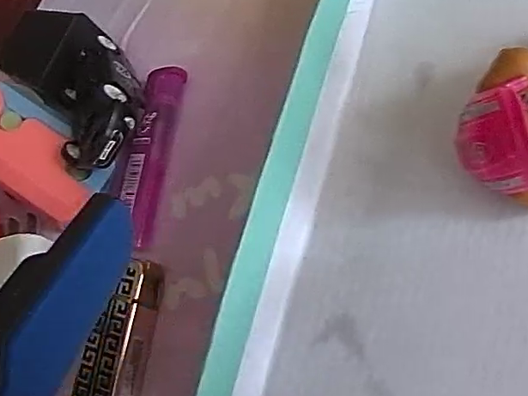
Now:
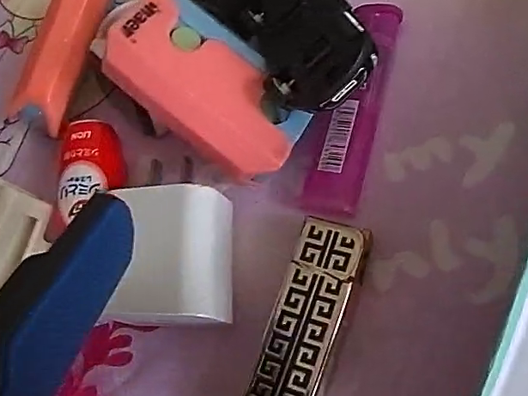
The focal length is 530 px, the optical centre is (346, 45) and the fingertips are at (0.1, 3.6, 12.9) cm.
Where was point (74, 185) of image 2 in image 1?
out of view
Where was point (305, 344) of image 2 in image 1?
[106, 354]
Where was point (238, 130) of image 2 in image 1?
[48, 189]
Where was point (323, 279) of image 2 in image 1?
[115, 302]
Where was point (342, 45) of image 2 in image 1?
[102, 113]
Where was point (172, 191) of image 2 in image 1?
[10, 240]
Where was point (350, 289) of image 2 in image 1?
[137, 310]
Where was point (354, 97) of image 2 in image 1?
[137, 152]
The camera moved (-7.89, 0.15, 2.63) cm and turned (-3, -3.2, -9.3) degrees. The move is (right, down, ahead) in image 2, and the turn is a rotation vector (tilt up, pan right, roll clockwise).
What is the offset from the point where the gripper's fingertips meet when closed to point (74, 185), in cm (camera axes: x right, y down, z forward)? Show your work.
In image 1: out of view, so can't triangulate
Depth ≈ 16.5 cm
Right of the camera ≈ -9.6 cm
Down from the camera ≈ 4.9 cm
Offset = (right, down, depth) - fingertips = (-9.6, 4.9, 16.5) - (0.1, 3.6, 12.9) = (-9.7, 1.3, 3.6) cm
Between the fingers? no
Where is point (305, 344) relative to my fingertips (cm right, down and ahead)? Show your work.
In image 1: (106, 354)
Lens distortion: too large to triangulate
Depth ≈ 13.0 cm
Right of the camera ≈ -1.1 cm
Down from the camera ≈ 8.3 cm
Offset = (right, down, depth) - fingertips = (-1.1, 8.3, 13.0) - (0.1, 3.6, 12.9) = (-1.2, 4.7, 0.1) cm
Between the fingers? no
